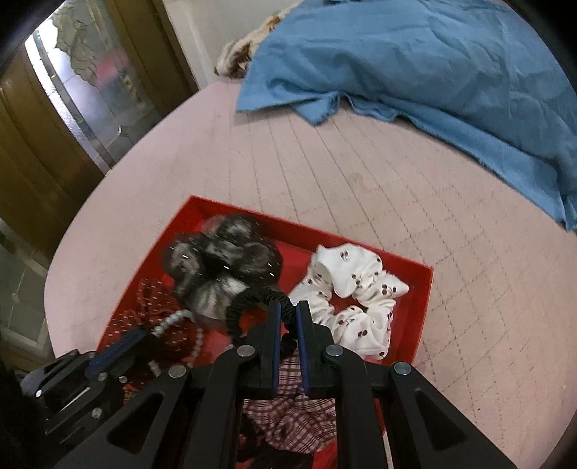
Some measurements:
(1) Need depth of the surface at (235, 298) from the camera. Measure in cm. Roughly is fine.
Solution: It's 14 cm away.
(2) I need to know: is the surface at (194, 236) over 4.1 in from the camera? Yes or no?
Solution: yes
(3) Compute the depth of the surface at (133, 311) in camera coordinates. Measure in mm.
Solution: Roughly 162 mm from the viewpoint.
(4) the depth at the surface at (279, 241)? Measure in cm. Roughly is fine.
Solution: Looks like 21 cm.
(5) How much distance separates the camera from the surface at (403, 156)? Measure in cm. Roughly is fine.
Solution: I'd say 25 cm.
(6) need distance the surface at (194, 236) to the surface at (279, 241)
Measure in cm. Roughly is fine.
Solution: Best guess: 8 cm.
